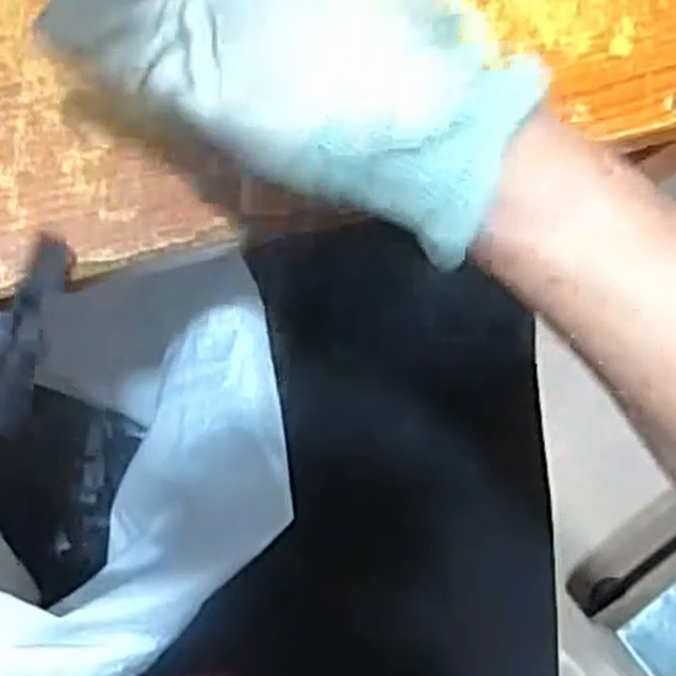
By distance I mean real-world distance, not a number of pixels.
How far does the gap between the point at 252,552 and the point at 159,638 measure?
0.06 meters

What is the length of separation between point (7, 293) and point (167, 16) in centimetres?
12.0

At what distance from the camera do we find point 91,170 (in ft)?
1.08

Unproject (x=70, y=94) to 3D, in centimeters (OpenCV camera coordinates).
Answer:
(-9.6, -8.6, 32.9)

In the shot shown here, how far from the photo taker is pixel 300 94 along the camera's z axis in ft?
0.82

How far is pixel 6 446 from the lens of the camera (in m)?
0.80

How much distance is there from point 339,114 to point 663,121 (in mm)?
174

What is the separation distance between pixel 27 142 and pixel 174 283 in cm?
39.4

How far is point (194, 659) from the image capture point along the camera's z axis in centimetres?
42.2

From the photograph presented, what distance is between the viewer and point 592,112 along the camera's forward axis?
37.3 centimetres

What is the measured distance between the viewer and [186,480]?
47.5cm

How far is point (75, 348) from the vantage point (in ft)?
2.35

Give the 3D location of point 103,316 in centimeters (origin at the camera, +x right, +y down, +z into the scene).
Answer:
(-18.5, -1.7, 71.9)

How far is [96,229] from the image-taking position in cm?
32.7

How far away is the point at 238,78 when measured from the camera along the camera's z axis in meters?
0.25

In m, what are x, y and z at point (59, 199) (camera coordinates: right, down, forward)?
(-0.100, -0.049, 0.326)

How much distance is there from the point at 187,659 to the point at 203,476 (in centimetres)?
9.0
